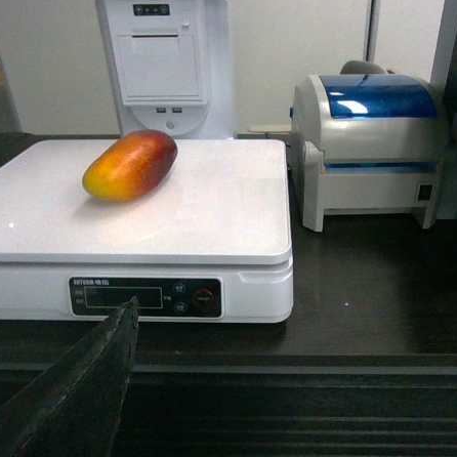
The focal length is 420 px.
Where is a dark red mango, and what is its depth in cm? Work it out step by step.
Pixel: (130, 165)
Opposite edges: (112, 145), (152, 190)
Size in the image = √((152 - 112)² + (190 - 145)²) = 60 px
Actual size ≈ 6.0 cm
Distance = focal length × actual size / size in the image = 420 × 6.0 / 60 = 42.0 cm
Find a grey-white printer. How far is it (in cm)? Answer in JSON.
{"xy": [369, 150], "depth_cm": 49.0}
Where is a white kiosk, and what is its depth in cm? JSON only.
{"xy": [165, 51], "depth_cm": 57.2}
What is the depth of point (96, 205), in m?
0.424
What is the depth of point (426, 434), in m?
0.412
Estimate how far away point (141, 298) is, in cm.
35.8
